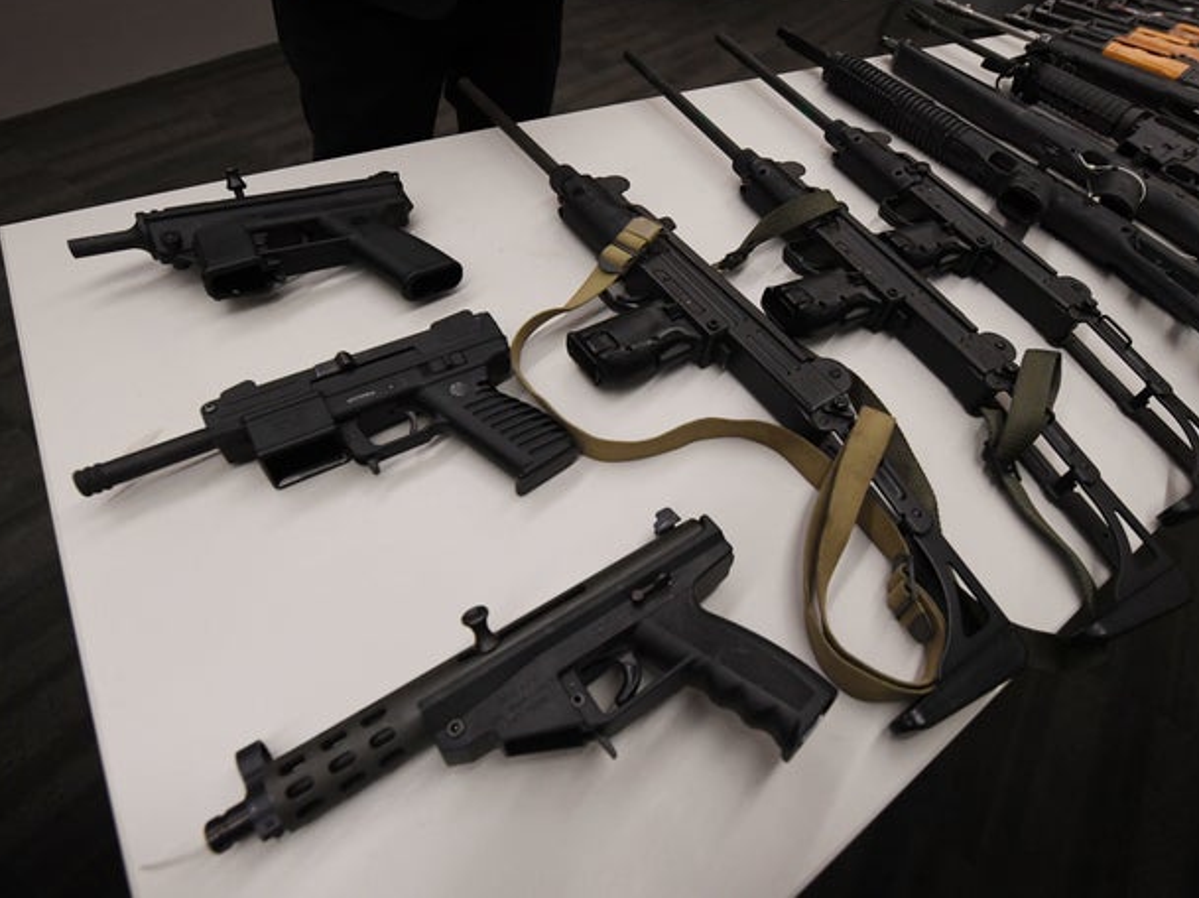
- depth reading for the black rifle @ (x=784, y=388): 58.1 cm
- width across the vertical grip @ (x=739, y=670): 4.3 cm
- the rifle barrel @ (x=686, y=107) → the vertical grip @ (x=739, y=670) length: 60.9 cm
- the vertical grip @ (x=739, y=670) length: 10.5 cm
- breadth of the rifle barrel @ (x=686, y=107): 1.3 cm
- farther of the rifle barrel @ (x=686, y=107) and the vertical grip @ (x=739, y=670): the rifle barrel
